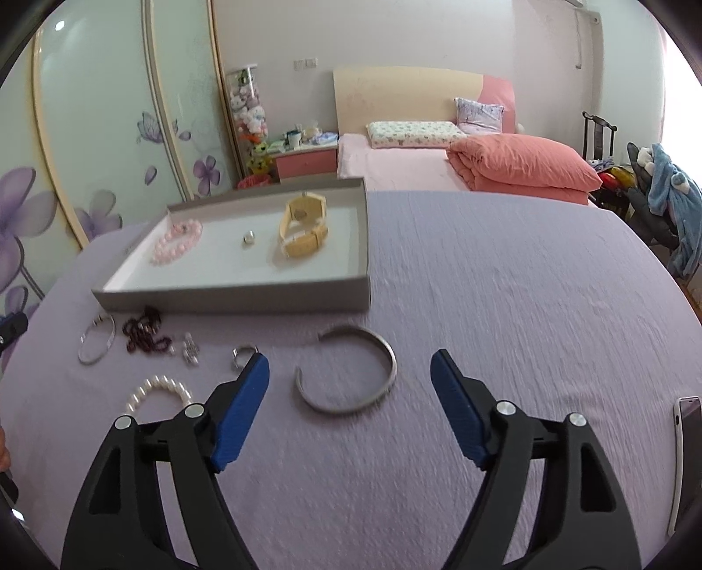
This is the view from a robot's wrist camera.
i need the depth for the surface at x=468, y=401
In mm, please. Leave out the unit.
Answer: 76
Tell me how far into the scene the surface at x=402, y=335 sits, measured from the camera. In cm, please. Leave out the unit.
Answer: 19.1
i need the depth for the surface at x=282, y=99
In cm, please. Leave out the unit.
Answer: 170.5
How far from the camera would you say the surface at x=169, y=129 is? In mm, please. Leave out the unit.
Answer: 1051
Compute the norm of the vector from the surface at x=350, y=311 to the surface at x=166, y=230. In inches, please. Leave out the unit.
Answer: 13.8
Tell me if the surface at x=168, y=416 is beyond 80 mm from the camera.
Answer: yep
